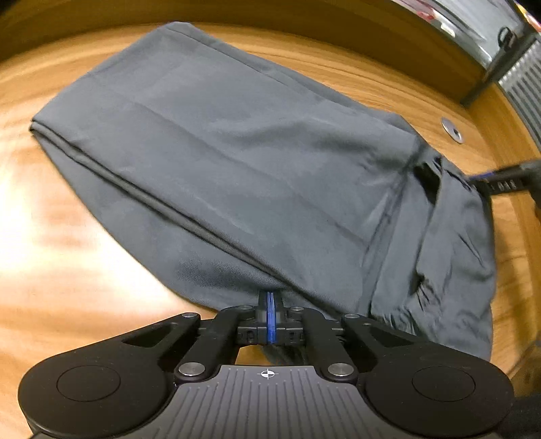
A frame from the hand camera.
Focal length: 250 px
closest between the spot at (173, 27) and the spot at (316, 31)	the spot at (173, 27)
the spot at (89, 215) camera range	16 cm
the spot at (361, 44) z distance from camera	36 cm
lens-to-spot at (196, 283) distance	16 cm
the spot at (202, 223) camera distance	17 cm
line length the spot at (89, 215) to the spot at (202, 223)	10 cm
